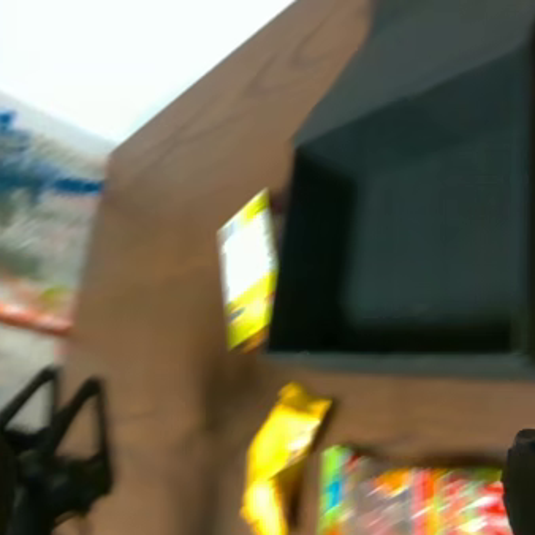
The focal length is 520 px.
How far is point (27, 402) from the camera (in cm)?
45.5
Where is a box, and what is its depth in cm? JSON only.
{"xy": [434, 276], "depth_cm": 37.6}
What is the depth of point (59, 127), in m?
1.061
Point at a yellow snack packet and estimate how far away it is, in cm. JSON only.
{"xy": [282, 442], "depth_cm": 42.7}
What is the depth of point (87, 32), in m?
0.784
